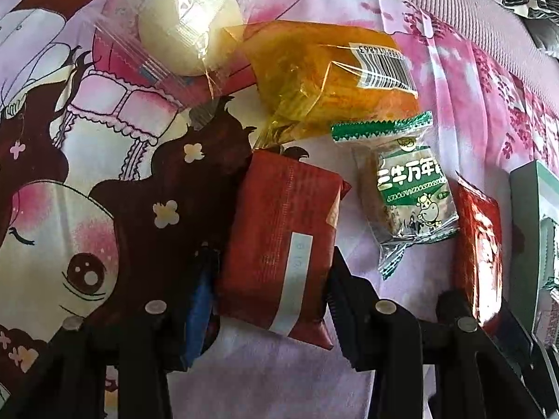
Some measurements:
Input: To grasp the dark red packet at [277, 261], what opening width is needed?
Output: 3.9 centimetres.
